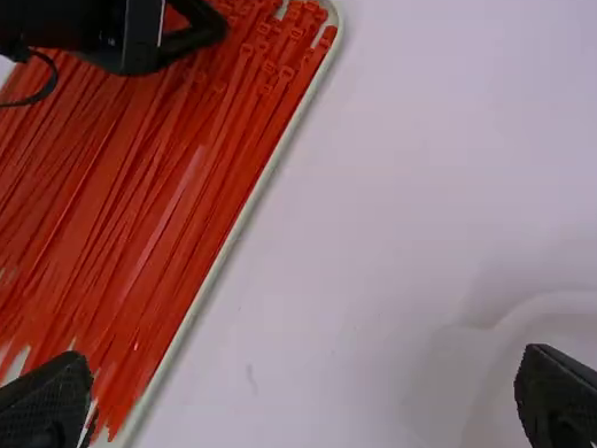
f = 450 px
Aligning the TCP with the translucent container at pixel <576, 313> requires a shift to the right.
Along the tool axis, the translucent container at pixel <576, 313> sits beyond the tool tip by 9.8 centimeters.
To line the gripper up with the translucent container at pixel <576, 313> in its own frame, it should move 12.8 centimeters to the right and 6.3 centimeters down.
